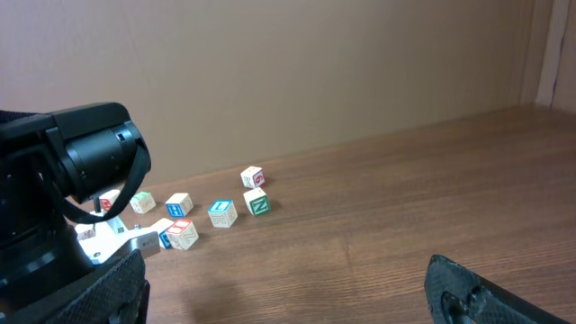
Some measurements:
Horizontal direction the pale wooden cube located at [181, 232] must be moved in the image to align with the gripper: right.
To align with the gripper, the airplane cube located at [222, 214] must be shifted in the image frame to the right.
